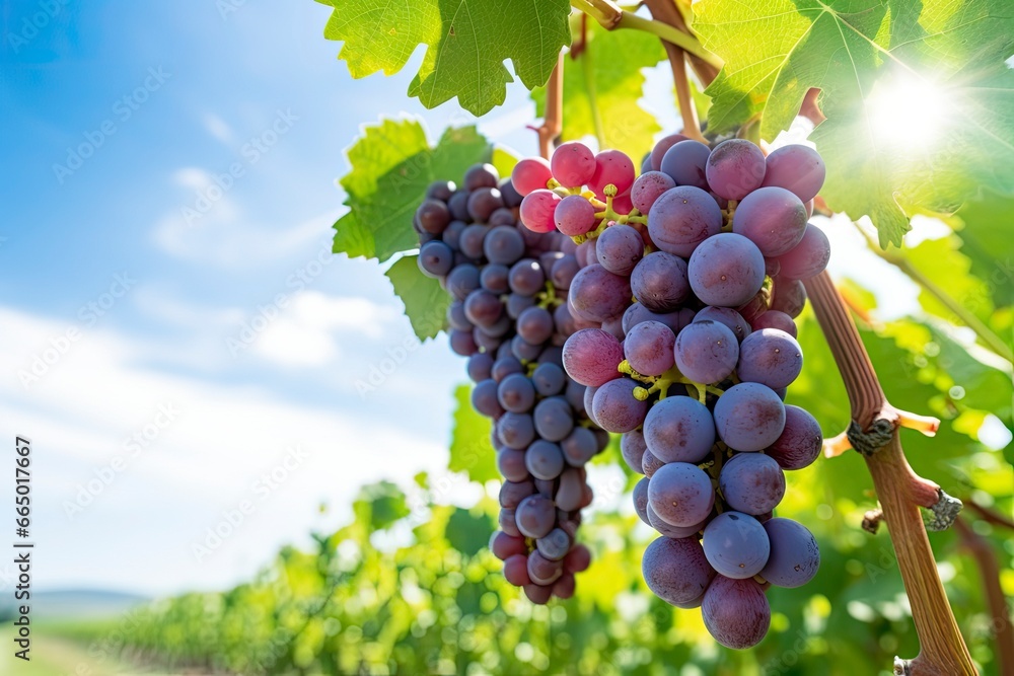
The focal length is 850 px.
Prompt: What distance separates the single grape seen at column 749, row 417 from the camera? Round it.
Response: 8 inches

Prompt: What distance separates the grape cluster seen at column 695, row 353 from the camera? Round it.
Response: 9 inches

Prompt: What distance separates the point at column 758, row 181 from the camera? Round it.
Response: 9 inches

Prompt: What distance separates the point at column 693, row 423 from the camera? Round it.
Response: 9 inches

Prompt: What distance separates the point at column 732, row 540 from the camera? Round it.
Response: 8 inches

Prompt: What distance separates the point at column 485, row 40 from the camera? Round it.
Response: 12 inches

